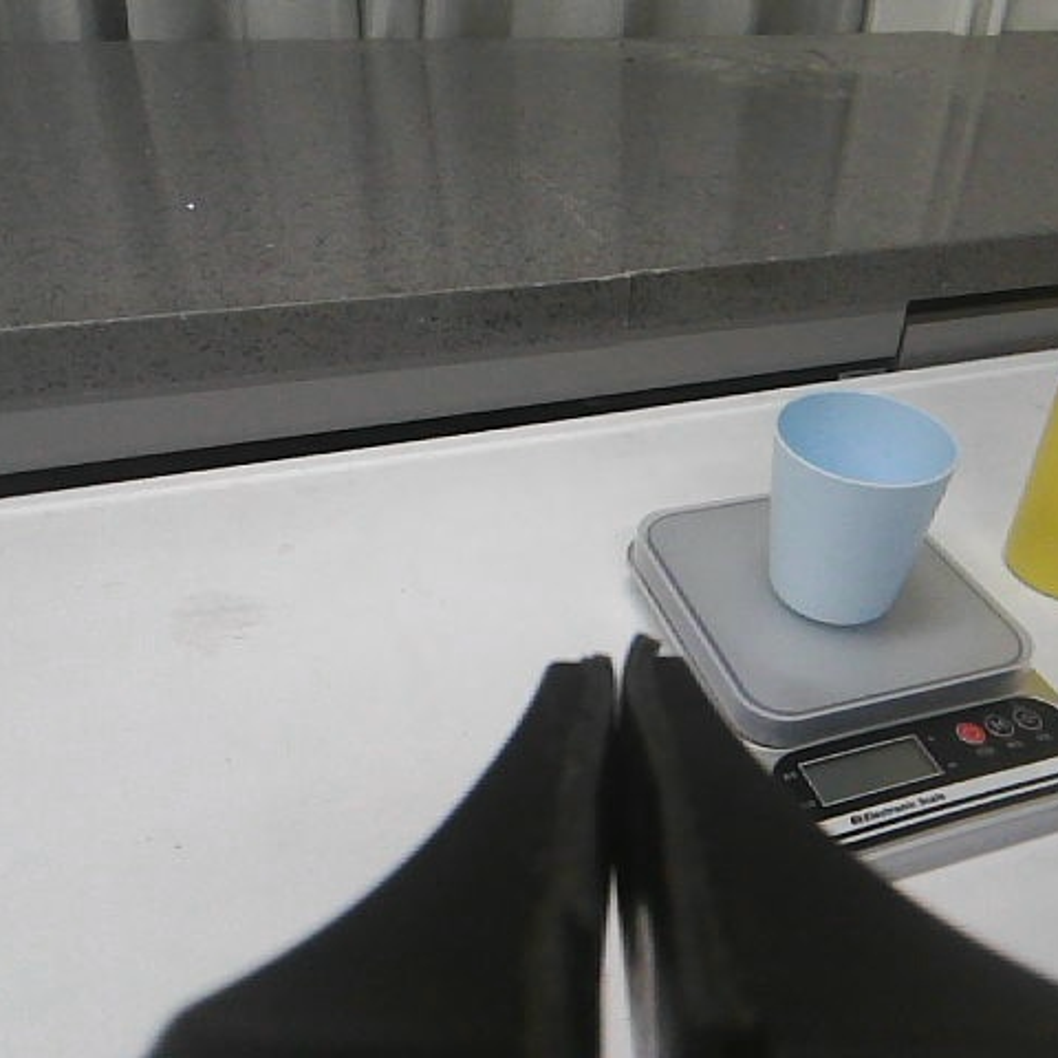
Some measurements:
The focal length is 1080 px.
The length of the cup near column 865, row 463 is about 100 millimetres.
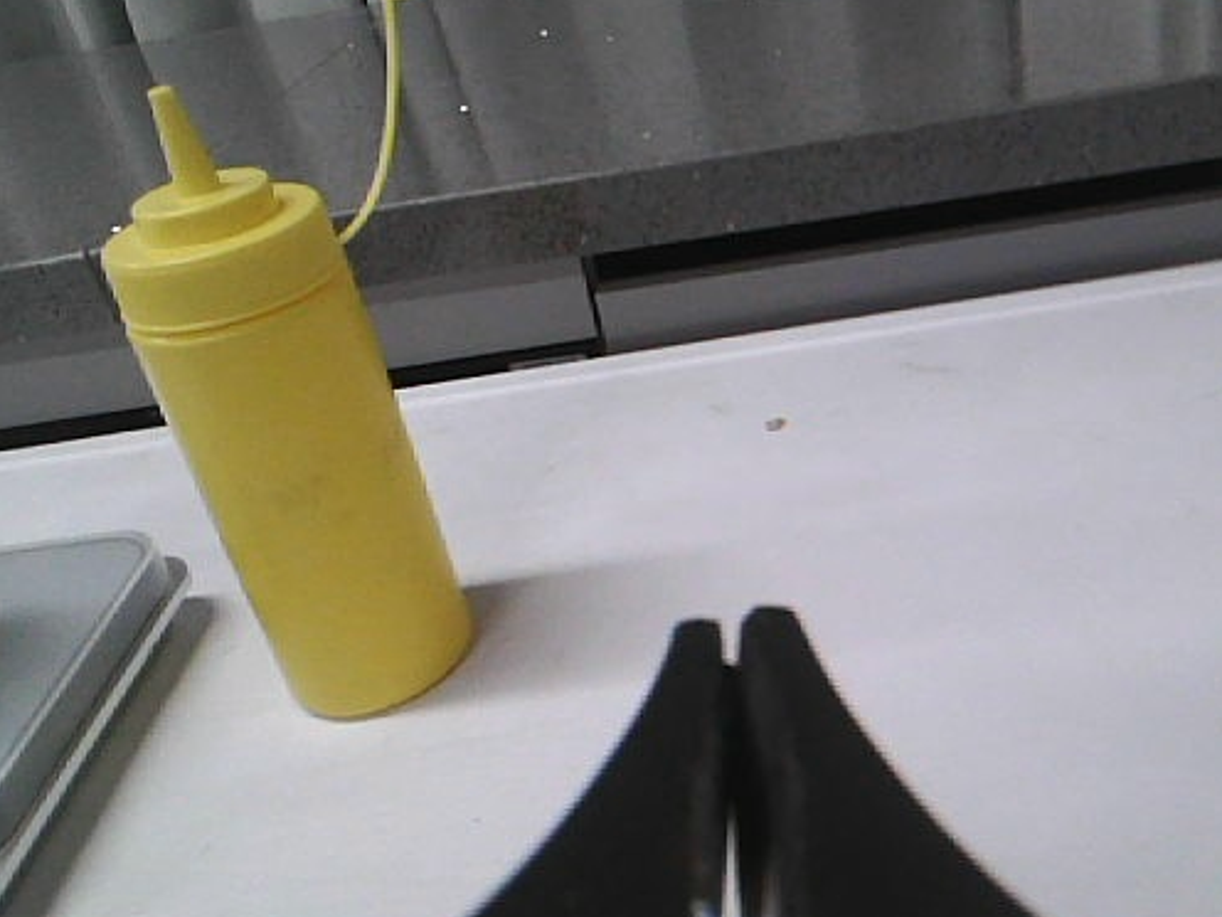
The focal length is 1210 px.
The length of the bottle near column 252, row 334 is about 199 millimetres.
